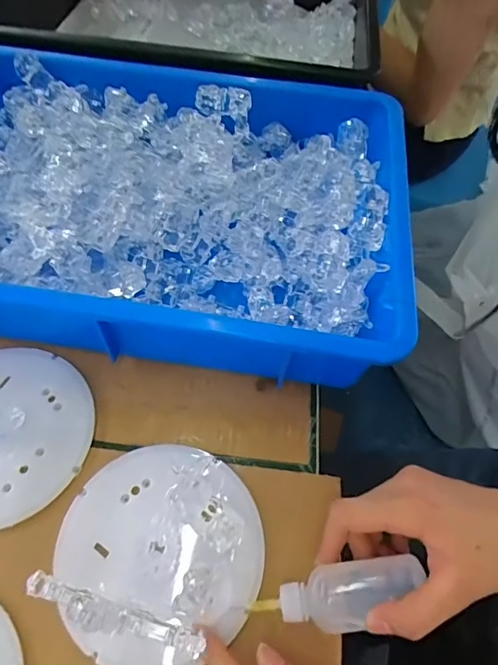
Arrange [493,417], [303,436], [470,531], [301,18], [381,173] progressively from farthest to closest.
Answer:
1. [493,417]
2. [301,18]
3. [381,173]
4. [303,436]
5. [470,531]

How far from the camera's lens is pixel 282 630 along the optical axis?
0.971ft

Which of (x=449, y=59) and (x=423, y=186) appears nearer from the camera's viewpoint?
(x=449, y=59)

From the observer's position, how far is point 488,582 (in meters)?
0.264

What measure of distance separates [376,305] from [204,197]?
0.557 ft

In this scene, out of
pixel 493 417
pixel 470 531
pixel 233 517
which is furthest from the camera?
pixel 493 417

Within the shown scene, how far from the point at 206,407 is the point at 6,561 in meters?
0.163

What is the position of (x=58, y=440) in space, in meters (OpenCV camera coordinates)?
(-0.138, 0.078, 0.337)

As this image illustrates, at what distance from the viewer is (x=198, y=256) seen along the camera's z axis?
0.407m

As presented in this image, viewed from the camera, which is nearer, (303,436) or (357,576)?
(357,576)

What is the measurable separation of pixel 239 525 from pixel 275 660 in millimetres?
73

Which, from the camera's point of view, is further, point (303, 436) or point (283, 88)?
point (283, 88)

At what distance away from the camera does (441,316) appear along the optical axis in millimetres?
894

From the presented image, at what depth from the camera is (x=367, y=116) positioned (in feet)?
1.336

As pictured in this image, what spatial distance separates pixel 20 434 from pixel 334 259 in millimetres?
264

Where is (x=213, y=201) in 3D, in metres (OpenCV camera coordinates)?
(-0.031, -0.112, 0.392)

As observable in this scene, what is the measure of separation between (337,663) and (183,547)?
114 mm

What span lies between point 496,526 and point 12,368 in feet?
1.136

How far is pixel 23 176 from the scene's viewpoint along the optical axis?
15.19 inches

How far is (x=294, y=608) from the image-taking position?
0.941ft

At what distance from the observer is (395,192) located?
362 millimetres

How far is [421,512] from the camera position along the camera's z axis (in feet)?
0.891

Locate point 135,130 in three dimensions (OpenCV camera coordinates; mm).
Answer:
(-101, -180, 404)
